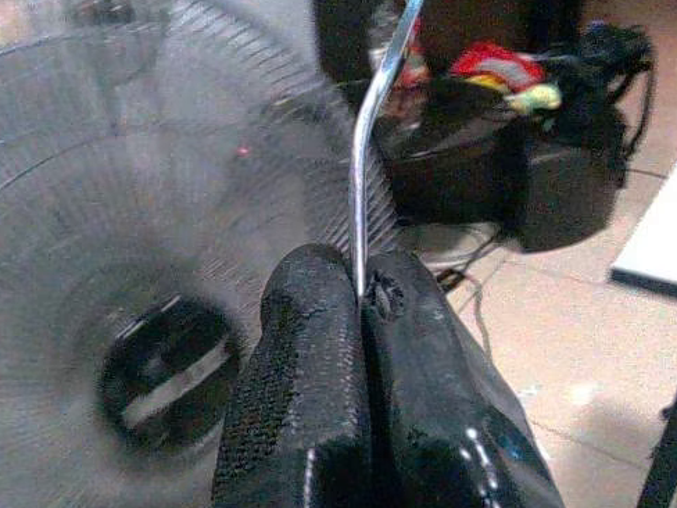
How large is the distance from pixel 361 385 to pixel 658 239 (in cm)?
46.9

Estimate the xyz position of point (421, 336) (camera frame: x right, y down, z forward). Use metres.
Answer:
(0.009, 0.009, 0.064)

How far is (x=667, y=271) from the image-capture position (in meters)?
0.423

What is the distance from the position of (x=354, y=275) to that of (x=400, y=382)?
0.020 meters

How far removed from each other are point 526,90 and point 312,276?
117.0cm

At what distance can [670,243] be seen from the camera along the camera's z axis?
0.453 metres

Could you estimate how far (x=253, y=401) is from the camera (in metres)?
0.067

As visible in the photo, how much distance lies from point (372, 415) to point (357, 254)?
0.082 feet

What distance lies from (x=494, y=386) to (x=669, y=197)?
530mm

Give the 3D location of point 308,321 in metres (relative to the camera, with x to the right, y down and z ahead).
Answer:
(-0.004, 0.008, 0.071)

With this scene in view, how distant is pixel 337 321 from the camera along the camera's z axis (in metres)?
0.069

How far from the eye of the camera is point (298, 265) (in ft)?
0.278

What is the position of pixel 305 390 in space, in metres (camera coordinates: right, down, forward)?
(-0.004, 0.015, 0.062)

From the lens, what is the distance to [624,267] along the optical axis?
437 mm

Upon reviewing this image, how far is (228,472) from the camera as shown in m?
0.062

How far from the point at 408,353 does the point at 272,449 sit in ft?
0.058

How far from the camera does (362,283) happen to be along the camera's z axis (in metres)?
0.075

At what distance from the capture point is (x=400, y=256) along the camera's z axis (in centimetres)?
8.6
